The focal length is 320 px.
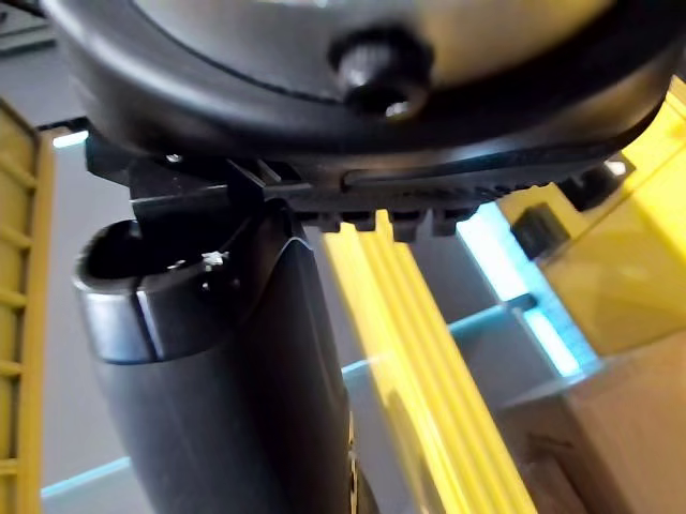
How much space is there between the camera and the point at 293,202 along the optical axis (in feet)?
0.251

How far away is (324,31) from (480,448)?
276 mm

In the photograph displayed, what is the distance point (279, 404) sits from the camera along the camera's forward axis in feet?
0.204

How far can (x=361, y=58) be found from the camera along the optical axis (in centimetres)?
4.6

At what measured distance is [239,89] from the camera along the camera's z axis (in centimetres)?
5.1

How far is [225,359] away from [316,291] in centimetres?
2.8

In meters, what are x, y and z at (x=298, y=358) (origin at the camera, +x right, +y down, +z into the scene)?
(-0.011, 0.020, 0.067)

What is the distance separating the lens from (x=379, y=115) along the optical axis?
53 millimetres

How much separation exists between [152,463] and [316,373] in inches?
1.33

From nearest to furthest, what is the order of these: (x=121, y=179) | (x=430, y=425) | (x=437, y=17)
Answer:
(x=437, y=17) < (x=121, y=179) < (x=430, y=425)

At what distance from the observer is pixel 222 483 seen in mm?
60

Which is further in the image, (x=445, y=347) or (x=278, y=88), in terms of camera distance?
(x=445, y=347)

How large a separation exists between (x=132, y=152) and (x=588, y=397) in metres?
0.571

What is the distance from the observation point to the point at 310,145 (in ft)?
0.183

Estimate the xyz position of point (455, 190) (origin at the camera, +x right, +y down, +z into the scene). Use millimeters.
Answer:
(23, -16, 72)

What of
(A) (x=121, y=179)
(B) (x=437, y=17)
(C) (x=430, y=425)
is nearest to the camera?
(B) (x=437, y=17)

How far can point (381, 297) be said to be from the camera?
0.266m

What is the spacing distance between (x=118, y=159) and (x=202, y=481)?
64mm

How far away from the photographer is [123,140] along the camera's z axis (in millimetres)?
60

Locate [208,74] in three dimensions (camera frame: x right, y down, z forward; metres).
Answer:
(-0.022, -0.029, 0.050)

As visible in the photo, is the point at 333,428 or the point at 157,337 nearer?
the point at 157,337

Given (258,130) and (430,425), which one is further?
(430,425)

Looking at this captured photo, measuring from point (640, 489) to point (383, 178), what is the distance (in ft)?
1.948
